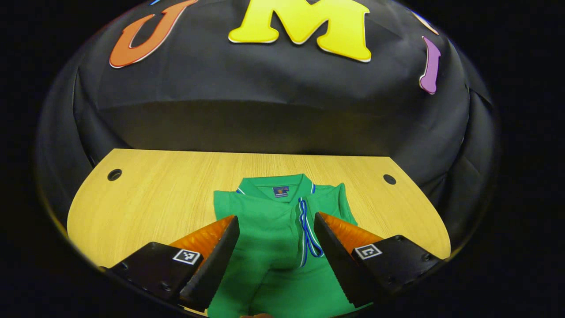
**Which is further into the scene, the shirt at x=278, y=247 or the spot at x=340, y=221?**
The shirt at x=278, y=247

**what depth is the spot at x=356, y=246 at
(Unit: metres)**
Approx. 0.069 m

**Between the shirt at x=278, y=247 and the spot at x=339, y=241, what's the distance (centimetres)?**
Approx. 16.2 cm

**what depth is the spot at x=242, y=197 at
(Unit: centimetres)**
Approx. 26.8 cm

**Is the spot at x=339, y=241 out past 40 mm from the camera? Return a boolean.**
True

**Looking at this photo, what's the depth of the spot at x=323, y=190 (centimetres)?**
Approx. 31.9 cm

